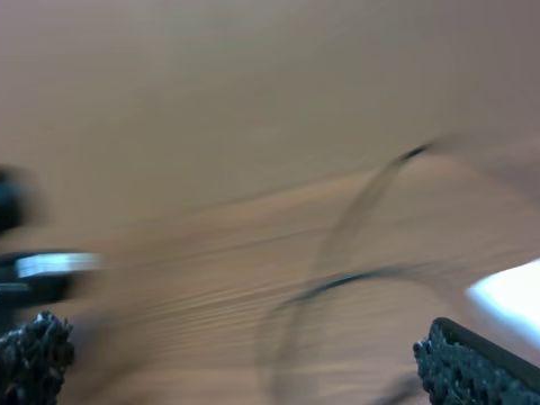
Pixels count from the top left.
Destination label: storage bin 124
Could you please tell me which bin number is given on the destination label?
Bin 124
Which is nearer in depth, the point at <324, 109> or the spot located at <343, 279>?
The spot located at <343, 279>
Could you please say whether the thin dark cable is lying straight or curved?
The cable is curved.
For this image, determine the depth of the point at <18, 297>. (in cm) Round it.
~25 centimetres
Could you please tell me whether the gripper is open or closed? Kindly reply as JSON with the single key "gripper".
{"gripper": "open"}
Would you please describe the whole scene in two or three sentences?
The view is blurry and shows a brown, wood-like surface with a thin dark cable curving across it. Dark, rough-textured gripper fingertips show at the lower left and lower right edges. There is a dark object with a bright patch at the left and a bright white object at the right.
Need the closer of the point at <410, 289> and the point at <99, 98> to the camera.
The point at <410, 289>
